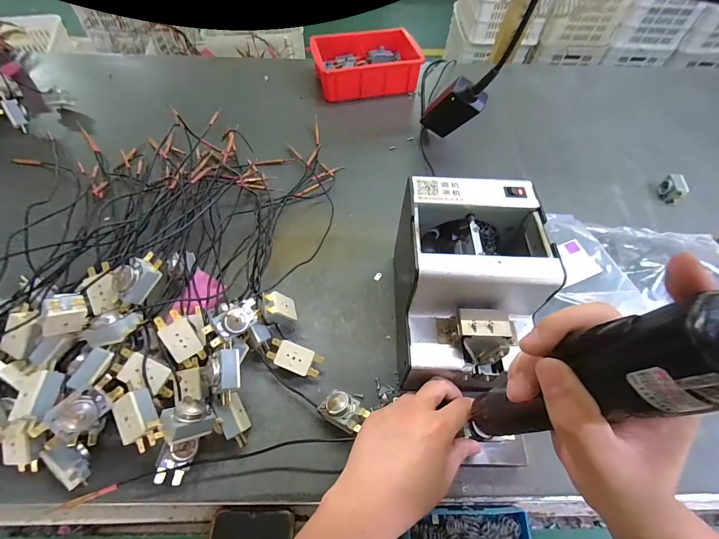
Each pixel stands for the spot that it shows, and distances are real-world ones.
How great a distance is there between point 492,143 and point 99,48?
6.457 ft

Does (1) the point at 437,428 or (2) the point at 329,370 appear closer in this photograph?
(1) the point at 437,428

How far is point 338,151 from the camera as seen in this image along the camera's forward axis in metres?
0.579

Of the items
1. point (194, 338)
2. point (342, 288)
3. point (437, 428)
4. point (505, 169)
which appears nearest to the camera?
point (437, 428)

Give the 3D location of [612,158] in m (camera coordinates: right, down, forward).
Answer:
(0.434, -0.191, 0.575)

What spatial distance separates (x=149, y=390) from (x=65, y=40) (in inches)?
55.86

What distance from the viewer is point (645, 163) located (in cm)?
56.2

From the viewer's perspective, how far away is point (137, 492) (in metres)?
0.310

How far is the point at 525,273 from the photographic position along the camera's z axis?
0.283m

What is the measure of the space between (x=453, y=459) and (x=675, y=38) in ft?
7.133

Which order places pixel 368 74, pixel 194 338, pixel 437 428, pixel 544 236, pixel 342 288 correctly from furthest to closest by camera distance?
pixel 368 74
pixel 342 288
pixel 194 338
pixel 544 236
pixel 437 428

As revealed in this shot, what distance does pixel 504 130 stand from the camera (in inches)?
23.99

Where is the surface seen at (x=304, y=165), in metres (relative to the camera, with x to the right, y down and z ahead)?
(-0.090, -0.172, 0.552)

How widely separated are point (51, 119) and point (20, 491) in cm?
62.0

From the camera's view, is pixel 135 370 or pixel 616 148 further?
pixel 616 148

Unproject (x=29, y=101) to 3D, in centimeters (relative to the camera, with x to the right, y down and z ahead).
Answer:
(-62.9, -32.0, 63.8)

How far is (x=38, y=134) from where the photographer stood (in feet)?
1.910

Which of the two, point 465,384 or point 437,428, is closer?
point 437,428

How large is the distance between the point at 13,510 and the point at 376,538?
1.183ft

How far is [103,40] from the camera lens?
5.302 feet

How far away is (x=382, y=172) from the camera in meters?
0.542

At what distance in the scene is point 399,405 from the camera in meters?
0.294

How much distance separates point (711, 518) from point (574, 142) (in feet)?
1.783
